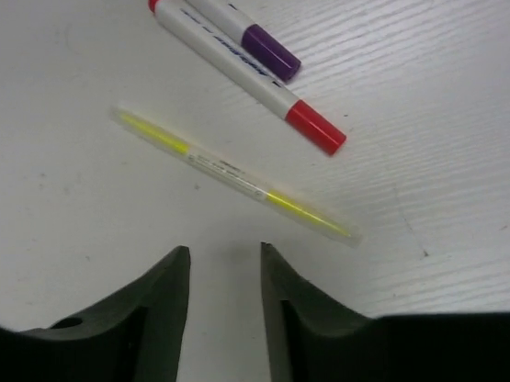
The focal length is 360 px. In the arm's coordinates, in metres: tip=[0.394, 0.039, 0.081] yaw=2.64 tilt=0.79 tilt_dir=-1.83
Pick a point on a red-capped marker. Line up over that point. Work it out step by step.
Red-capped marker: pixel (236, 70)
Going straight down, the gripper lands at: (252, 229)
Offset right in the picture ≈ -0.006 m
Offset up in the picture ≈ 0.083 m
Picture right, in the arm's axes = (cos(yaw), sin(yaw)) = (cos(2.64), sin(2.64)) = (-0.877, 0.481)
Picture up, in the arm's axes = (-sin(yaw), cos(yaw)) = (-0.481, -0.877)
Move = offset right · picture right + offset up · picture up = -0.006 · (-0.877, 0.481) + 0.083 · (-0.481, -0.877) = (-0.035, -0.076) m
New position = tip + move = (0.394, 0.039) + (-0.035, -0.076) = (0.359, -0.037) m
Distance to move = √((-0.035)² + (-0.076)²) = 0.084 m
Lined up already (within 0.02 m)? 0.084 ≥ 0.02, so no
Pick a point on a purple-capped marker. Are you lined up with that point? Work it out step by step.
Purple-capped marker: pixel (238, 29)
Going straight down, the gripper lands at: (252, 229)
Offset right in the picture ≈ -0.004 m
Offset up in the picture ≈ 0.103 m
Picture right, in the arm's axes = (cos(yaw), sin(yaw)) = (cos(2.64), sin(2.64)) = (-0.877, 0.481)
Picture up, in the arm's axes = (-sin(yaw), cos(yaw)) = (-0.481, -0.877)
Move = offset right · picture right + offset up · picture up = -0.004 · (-0.877, 0.481) + 0.103 · (-0.481, -0.877) = (-0.046, -0.092) m
New position = tip + move = (0.394, 0.039) + (-0.046, -0.092) = (0.348, -0.053) m
Distance to move = √((-0.046)² + (-0.092)²) = 0.103 m
Lined up (within 0.02 m)? 0.103 ≥ 0.02, so no
